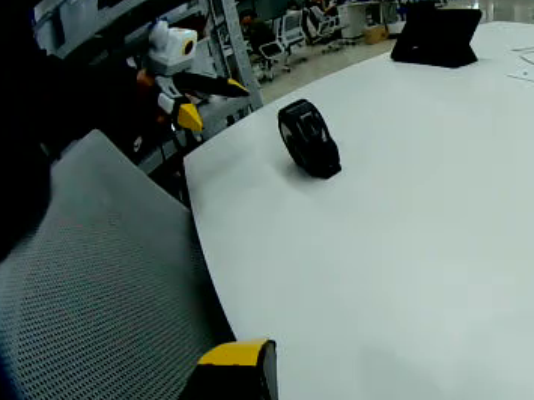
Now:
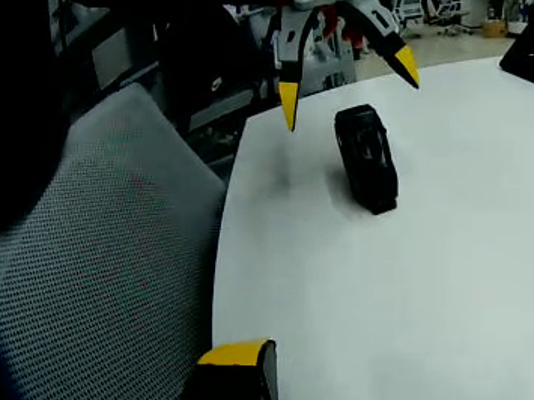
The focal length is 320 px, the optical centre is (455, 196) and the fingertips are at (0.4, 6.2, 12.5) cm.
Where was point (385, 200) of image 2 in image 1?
[332, 163]
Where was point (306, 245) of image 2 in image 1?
[273, 229]
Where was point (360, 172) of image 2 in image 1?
[307, 149]
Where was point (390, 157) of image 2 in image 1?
[328, 133]
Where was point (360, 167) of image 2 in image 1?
[306, 146]
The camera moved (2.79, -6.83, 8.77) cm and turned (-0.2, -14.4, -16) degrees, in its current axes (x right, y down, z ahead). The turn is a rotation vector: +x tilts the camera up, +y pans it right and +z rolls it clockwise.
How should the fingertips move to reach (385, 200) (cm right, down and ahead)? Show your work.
Match in image 1: (332, 163)
Lens distortion: small
Corrected for the turn = (332, 163) rotated by (0.2, 14.4, 16) degrees = (430, 144)
Shift in y = 144 − 200 = -56 px
Pixels from centre = 144 − 196 = -52 px
Depth = (focal length × move down − pixels from centre × move ahead) ÷ shift = (320 × (-6.83) − (-52) × 8.77) ÷ (-56) = (-2185.6 − (-456.04)) ÷ (-56) = -1729.56 ÷ (-56) = 30.9 cm
Right of the camera ≈ -7.0 cm
Down from the camera ≈ 0.4 cm
Offset = (right, down, depth) − fingertips = (-7.0, 0.4, 30.9) − (0.4, 6.2, 12.5) = (-7.4, -5.8, 18.4) cm
Would closing now pinch that exact spot? no
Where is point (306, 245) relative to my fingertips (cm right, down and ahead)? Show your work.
Match in image 1: (273, 229)
Lens distortion: too large to triangulate
Depth by eye ≈ 27.1 cm
Right of the camera ≈ -13.9 cm
Down from the camera ≈ 4.6 cm
Offset = (right, down, depth) − fingertips = (-13.9, 4.6, 27.1) − (0.4, 6.2, 12.5) = (-14.3, -1.6, 14.6) cm
Would closing now pinch that exact spot? no
